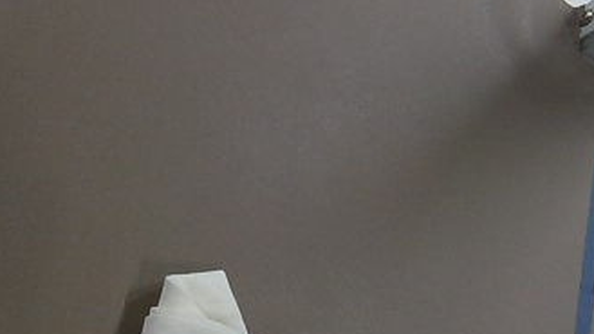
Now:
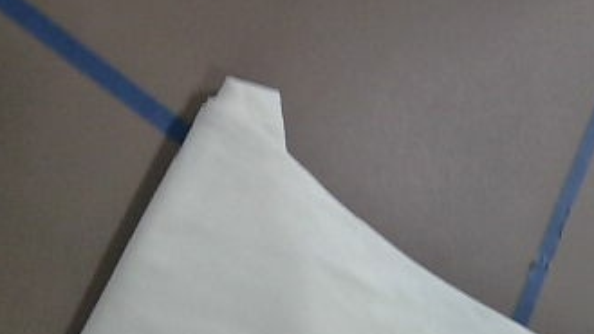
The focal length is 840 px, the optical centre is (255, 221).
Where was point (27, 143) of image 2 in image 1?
out of view
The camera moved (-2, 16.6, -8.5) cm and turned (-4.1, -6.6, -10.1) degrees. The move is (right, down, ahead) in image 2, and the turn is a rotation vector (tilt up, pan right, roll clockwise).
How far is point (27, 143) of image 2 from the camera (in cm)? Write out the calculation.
Match in image 1: out of view, so can't triangulate
Depth by eye ≈ 32.9 cm
